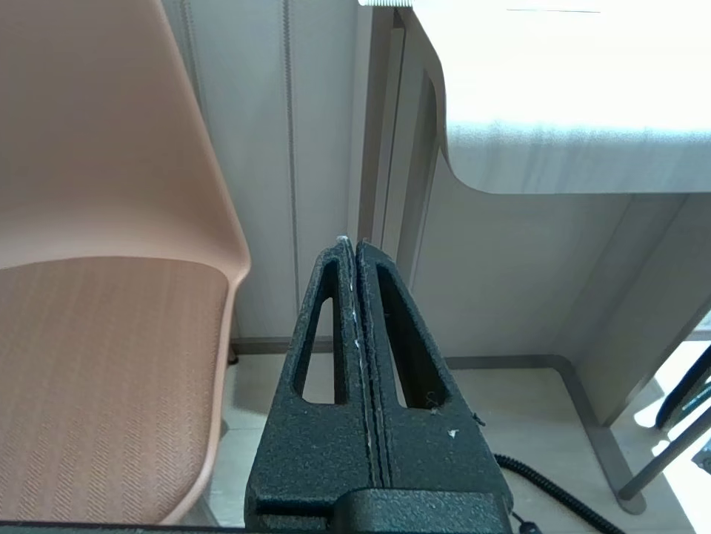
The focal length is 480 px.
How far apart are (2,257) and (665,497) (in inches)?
43.64

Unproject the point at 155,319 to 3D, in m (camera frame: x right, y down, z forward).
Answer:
(-0.223, 0.058, 0.519)

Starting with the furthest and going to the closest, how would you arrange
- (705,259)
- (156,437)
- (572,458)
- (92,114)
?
1. (572,458)
2. (705,259)
3. (92,114)
4. (156,437)

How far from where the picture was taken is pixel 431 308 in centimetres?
93.3

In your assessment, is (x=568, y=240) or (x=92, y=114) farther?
(x=568, y=240)

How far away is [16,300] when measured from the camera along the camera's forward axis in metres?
0.536

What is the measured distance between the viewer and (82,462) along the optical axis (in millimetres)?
406

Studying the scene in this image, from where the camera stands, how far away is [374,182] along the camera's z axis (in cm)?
60.0

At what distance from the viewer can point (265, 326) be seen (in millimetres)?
1022

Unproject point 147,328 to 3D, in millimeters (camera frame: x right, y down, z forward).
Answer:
(-228, 67, 511)

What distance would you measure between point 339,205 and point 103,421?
1.571 feet

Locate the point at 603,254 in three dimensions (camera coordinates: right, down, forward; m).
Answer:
(0.413, -0.022, 0.844)

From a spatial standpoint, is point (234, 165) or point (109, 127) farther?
point (234, 165)

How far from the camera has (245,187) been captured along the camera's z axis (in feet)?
2.469

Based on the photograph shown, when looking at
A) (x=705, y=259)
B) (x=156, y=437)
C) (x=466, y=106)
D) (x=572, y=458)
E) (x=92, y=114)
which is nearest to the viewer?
(x=466, y=106)

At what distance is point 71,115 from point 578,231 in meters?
0.745

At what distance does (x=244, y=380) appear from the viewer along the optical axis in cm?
101.8

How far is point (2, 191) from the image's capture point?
567 millimetres

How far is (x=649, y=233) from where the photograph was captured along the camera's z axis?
781 mm

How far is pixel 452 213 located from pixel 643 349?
39.8 centimetres

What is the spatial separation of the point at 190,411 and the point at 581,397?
32.06 inches

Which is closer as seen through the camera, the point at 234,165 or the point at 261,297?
the point at 234,165

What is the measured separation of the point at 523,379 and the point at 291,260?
1.743 ft
